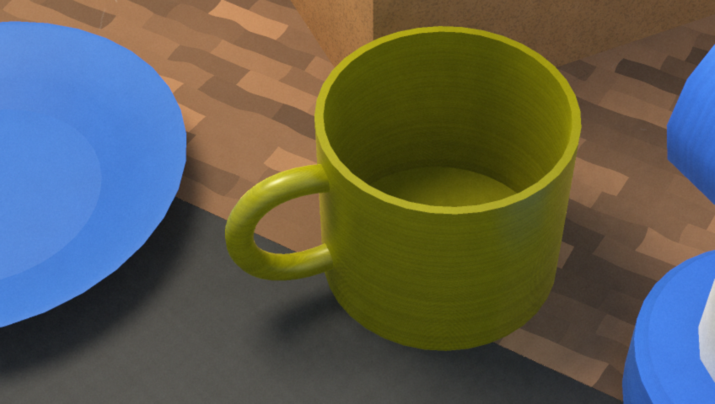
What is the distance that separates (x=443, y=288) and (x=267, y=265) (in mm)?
64

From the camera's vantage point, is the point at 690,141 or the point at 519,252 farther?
the point at 519,252

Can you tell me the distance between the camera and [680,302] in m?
0.41

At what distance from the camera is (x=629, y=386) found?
0.41 metres

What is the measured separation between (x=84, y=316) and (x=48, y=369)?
2.6 centimetres

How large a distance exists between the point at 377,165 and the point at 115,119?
0.372 feet

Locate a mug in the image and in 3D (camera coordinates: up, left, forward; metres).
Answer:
(433,151), at (0.020, -0.031, 0.490)

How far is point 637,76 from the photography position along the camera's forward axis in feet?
1.76

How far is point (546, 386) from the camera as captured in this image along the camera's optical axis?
43.2 cm

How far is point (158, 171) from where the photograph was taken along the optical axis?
1.572ft

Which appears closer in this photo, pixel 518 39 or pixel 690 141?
pixel 690 141

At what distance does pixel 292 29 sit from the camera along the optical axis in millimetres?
560

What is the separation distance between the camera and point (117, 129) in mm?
506

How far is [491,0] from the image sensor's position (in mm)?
493

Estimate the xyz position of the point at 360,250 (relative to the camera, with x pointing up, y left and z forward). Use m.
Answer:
(-0.017, -0.001, 0.417)

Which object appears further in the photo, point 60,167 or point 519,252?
point 60,167

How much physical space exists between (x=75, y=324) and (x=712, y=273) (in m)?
0.23

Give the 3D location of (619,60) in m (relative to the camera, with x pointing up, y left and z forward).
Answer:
(0.063, -0.117, 0.543)
